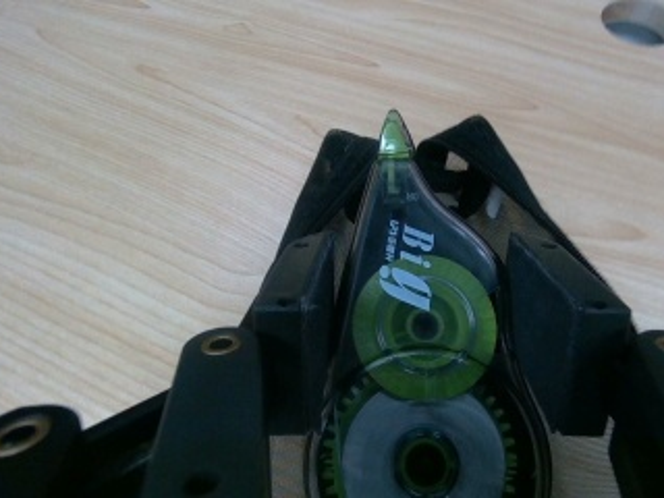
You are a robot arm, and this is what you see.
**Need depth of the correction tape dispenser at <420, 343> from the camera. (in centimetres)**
8 centimetres

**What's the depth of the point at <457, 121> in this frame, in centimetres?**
25 centimetres

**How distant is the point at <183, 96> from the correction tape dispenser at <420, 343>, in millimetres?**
250 millimetres

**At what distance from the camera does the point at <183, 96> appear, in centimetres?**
28 centimetres

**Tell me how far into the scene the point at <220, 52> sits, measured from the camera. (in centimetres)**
30 centimetres

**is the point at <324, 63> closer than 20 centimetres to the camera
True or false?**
False

